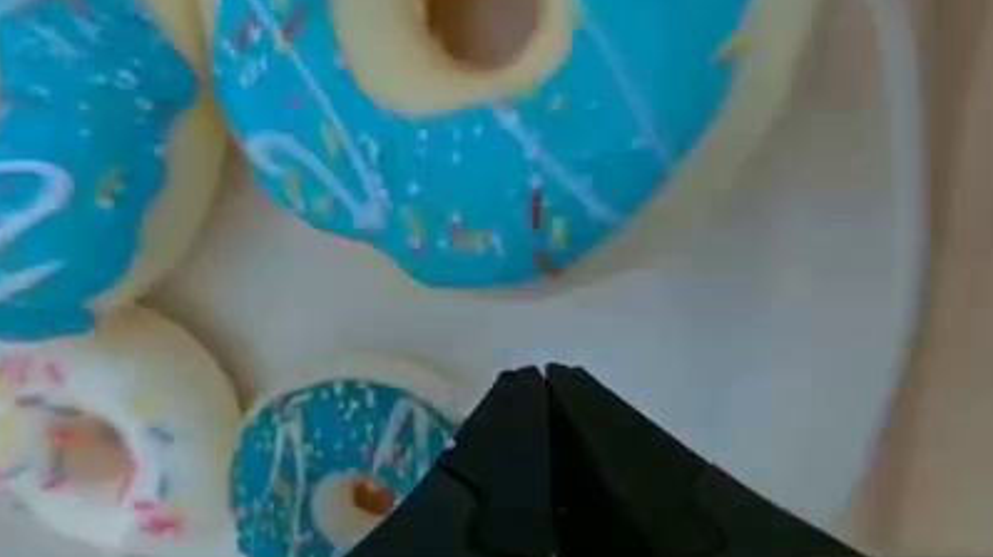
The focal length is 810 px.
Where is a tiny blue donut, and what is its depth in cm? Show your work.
Pixel: (332, 476)
Edge pixels: (236, 546), (416, 367)
Size in the image = sqrt((416 - 236)^2 + (546 - 367)^2) = 254 px
Real size: about 4.1 cm
Distance from the camera = focal length * real size / size in the image = 810 * 4.1 / 254 = 13.1 cm
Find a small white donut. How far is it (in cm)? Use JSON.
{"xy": [83, 448], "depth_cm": 13.7}
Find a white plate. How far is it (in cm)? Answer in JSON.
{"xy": [852, 292], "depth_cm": 11.5}
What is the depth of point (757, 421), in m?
0.125
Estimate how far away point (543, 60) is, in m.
0.092
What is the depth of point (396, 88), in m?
0.096
